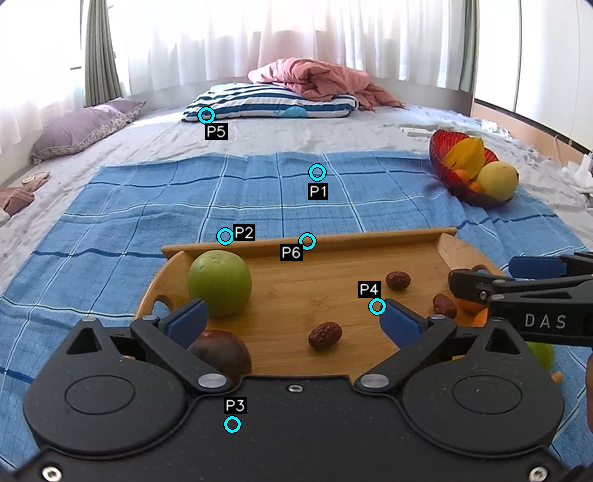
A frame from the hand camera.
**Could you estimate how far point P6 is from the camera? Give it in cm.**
31.3

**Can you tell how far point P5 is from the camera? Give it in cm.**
98.1

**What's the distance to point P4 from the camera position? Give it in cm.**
25.3

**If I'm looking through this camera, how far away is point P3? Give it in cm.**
4.6

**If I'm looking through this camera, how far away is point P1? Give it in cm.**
51.8

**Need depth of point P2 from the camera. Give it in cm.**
34.8

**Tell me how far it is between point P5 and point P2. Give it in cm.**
83.1

